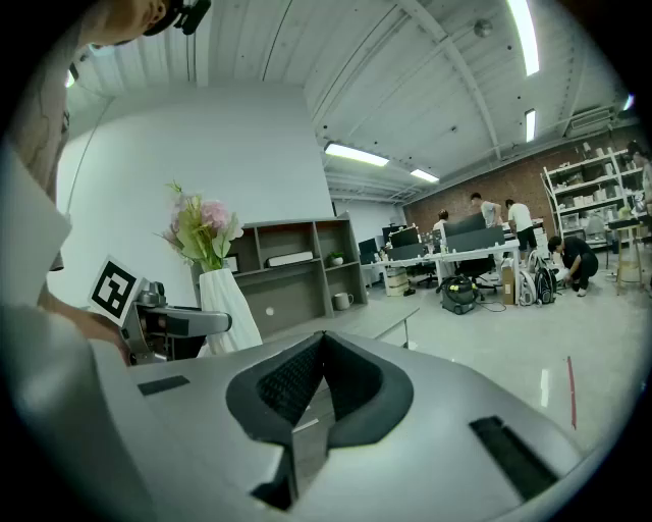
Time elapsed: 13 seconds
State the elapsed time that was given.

13 seconds

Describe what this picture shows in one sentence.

A fisheye view past a dark-padded gripper shows a bright workshop-like room with flowers in a white vase beside a grey shelf unit, and people around desks in the background.

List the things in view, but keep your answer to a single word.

Flowers

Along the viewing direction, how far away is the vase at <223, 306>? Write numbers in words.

seventeen centimetres

